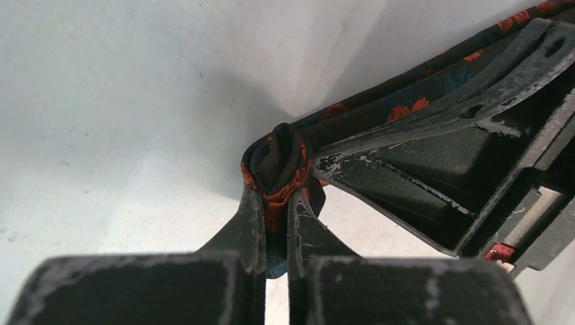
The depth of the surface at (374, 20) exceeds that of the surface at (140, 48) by 1.8 inches.
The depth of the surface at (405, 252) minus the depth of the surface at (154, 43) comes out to 4.8 inches.
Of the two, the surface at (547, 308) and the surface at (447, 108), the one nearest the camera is the surface at (447, 108).
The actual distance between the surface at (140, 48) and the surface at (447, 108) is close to 5.4 inches.
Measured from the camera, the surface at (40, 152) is 5.3 inches away.
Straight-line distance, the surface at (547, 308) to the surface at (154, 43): 21.9 inches.
